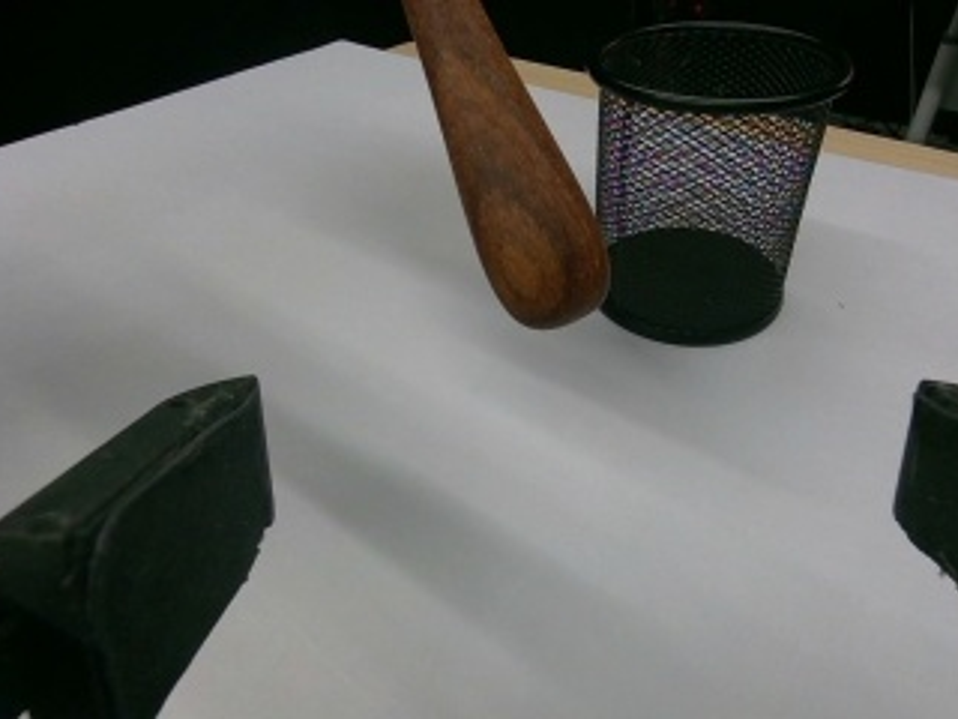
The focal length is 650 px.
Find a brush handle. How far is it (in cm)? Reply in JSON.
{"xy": [531, 217], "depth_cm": 14.6}
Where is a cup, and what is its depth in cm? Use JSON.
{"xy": [749, 70], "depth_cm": 25.2}
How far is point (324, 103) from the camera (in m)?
0.47
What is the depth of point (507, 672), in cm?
16.5
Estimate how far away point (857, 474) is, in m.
0.21
